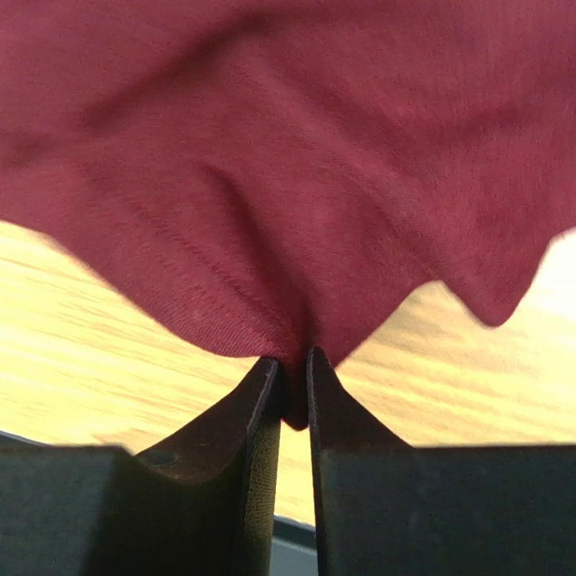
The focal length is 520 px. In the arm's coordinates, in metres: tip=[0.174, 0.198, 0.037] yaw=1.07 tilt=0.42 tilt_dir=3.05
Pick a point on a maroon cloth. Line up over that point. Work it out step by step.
Maroon cloth: at (281, 301)
Where the gripper would land: (309, 325)
Error right in the image ≈ -0.008 m
Error up in the image ≈ 0.009 m
Image right, in the arm's axes = (cos(yaw), sin(yaw)) = (cos(1.07), sin(1.07)) = (0.480, 0.877)
Image up, in the arm's axes = (-sin(yaw), cos(yaw)) = (-0.877, 0.480)
Move = error right × image right + error up × image up = -0.008 × (0.480, 0.877) + 0.009 × (-0.877, 0.480) = (-0.012, -0.003) m
Goal = tip + move = (0.174, 0.198) + (-0.012, -0.003) = (0.162, 0.195) m
Distance to move = √((-0.012)² + (-0.003)²) = 0.012 m
Already lined up (within 0.02 m)? 0.012 < 0.02, so yes
